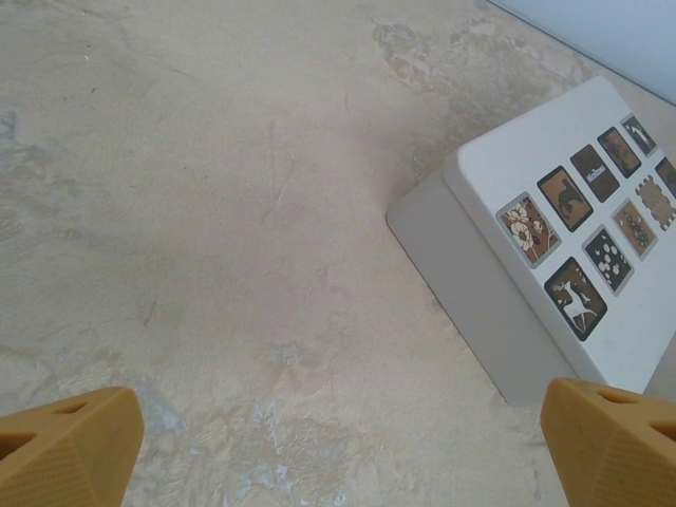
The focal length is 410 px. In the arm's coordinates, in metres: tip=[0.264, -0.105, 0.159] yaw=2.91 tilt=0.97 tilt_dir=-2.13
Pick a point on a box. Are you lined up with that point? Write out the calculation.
Box: at (570, 232)
Where the gripper would land if it went straight down: (213, 423)
Gap right in the picture ≈ 0.190 m
Gap up in the picture ≈ 0.114 m
Picture right, in the arm's axes = (cos(yaw), sin(yaw)) = (cos(2.91), sin(2.91)) = (-0.973, 0.230)
Picture up, in the arm's axes = (-sin(yaw), cos(yaw)) = (-0.230, -0.973)
Move = gap right × picture right + gap up × picture up = 0.190 × (-0.973, 0.230) + 0.114 × (-0.230, -0.973) = (-0.211, -0.067) m
New position = tip + move = (0.264, -0.105) + (-0.211, -0.067) = (0.053, -0.172) m
Distance to move = √((-0.211)² + (-0.067)²) = 0.221 m
Lined up (within 0.02 m)? 0.221 ≥ 0.02, so no
